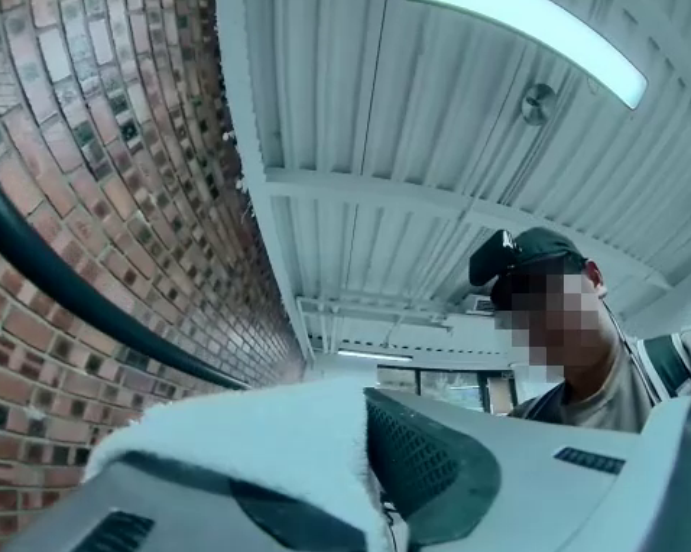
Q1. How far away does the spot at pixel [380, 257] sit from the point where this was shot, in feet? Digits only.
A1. 7.1

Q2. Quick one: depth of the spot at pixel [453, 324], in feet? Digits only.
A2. 8.1

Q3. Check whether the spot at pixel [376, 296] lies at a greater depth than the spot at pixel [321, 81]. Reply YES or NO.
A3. YES

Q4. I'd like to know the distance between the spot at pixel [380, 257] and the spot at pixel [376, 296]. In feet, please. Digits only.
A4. 2.2

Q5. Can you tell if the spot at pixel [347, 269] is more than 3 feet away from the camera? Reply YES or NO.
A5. YES

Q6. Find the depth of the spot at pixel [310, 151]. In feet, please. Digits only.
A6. 4.5

